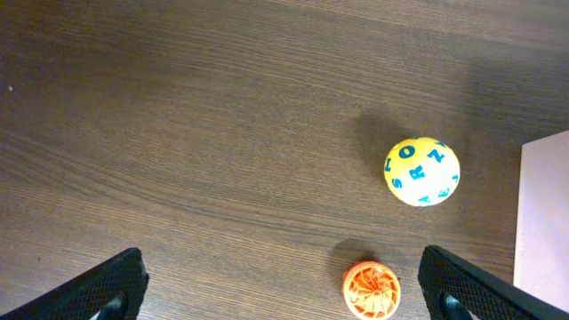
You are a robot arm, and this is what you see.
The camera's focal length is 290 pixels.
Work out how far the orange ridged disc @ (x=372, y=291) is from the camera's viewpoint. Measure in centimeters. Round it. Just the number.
26

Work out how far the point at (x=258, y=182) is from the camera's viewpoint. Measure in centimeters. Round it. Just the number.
31

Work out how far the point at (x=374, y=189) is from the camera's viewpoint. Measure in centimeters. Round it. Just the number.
31

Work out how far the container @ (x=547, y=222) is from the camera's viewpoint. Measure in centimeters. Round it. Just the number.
26

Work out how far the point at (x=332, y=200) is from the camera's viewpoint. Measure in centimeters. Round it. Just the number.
31

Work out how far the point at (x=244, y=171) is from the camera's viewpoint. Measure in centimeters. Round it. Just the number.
32

